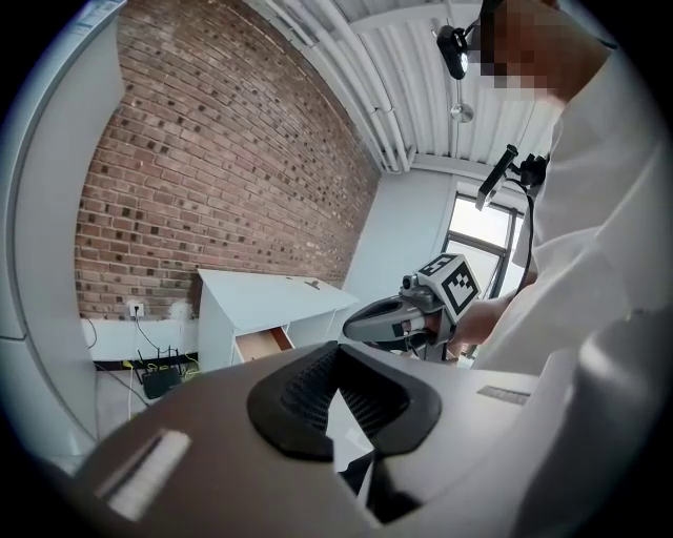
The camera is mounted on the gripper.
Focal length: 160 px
As the crow flies, the point at column 352, row 135 to the desk seen at column 278, row 299 is 6.4 ft.
As the crow flies, the point at column 365, row 199 to the point at column 297, row 292 is 5.9 ft.
As the crow flies, the point at column 329, row 208 to the point at column 210, row 206 is 3.8 ft.
As the crow flies, the point at column 291, row 208 to the point at column 345, row 234 is 3.2 ft.
